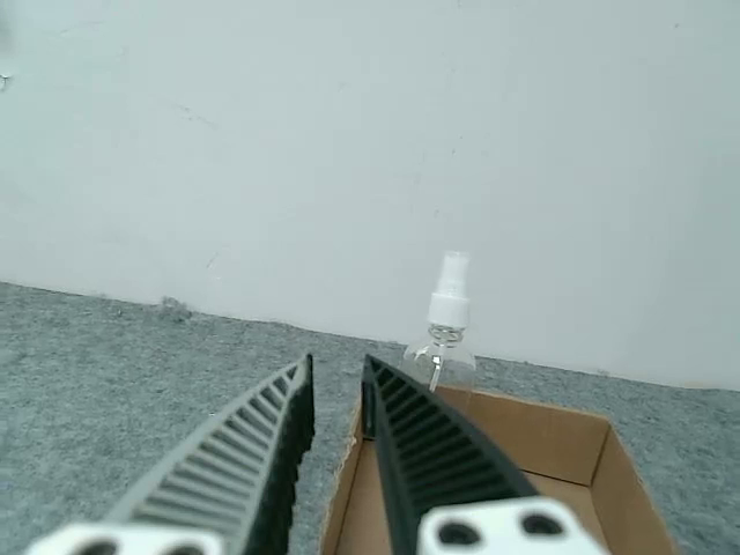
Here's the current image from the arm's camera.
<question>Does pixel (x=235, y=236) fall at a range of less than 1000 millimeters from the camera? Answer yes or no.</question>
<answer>Yes</answer>
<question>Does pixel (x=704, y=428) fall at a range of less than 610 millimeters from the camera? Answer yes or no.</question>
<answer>Yes</answer>
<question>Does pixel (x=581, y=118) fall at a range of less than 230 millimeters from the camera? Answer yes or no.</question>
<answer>No</answer>
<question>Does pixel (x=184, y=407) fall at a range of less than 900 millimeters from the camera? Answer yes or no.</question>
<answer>Yes</answer>
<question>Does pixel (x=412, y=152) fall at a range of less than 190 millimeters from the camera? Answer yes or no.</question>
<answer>No</answer>
